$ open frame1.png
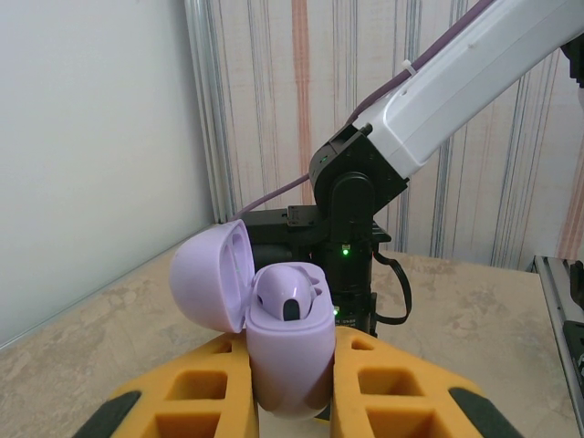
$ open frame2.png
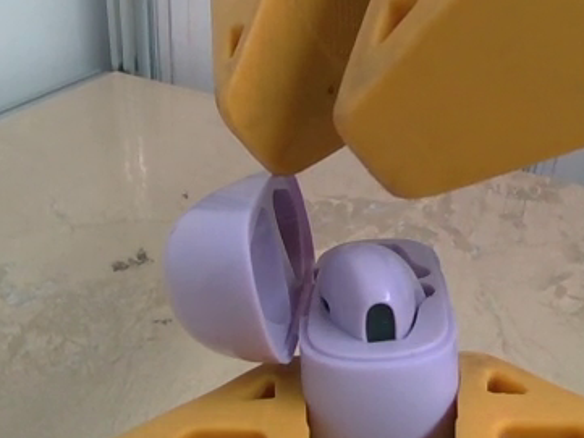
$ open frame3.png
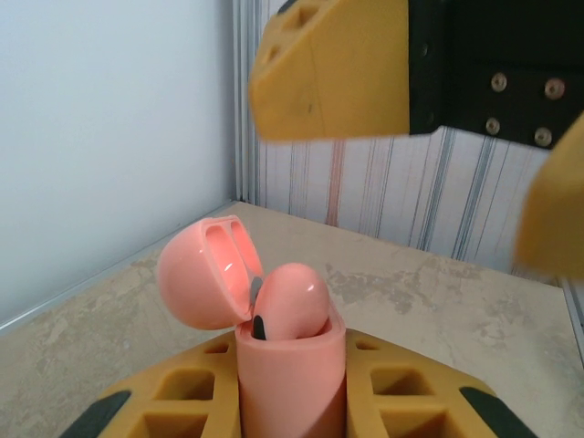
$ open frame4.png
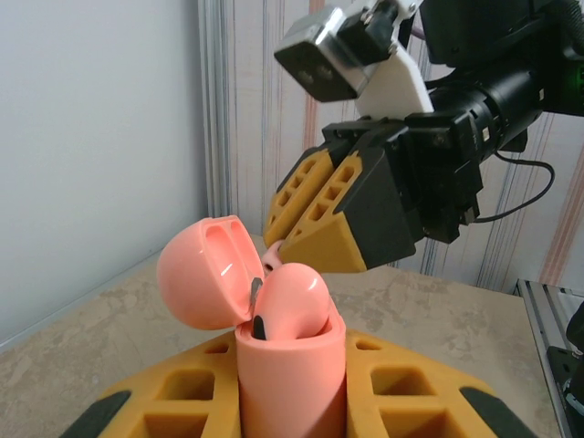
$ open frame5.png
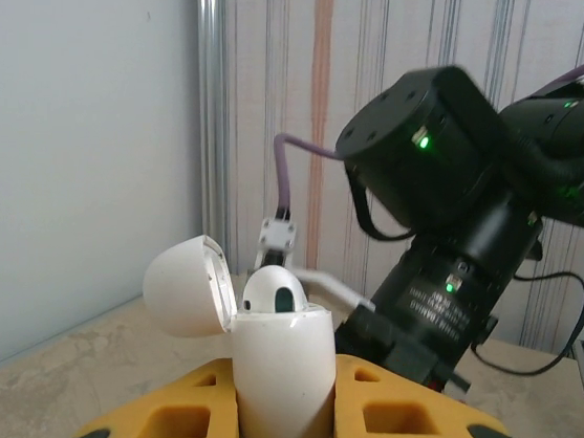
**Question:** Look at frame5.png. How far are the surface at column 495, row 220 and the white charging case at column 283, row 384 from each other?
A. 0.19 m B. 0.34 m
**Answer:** A. 0.19 m

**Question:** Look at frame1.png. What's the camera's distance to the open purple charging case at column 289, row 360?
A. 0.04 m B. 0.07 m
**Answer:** B. 0.07 m

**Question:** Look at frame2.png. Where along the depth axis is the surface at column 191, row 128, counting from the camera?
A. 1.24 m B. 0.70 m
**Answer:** B. 0.70 m

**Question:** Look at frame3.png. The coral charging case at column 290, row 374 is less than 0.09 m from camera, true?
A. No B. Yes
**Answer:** B. Yes

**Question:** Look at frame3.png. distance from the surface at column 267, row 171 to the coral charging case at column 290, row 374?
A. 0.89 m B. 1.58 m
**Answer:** A. 0.89 m

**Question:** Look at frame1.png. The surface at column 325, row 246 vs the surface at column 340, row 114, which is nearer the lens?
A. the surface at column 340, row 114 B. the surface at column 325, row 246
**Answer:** B. the surface at column 325, row 246

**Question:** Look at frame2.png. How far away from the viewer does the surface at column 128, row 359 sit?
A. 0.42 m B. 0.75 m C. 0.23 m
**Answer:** A. 0.42 m

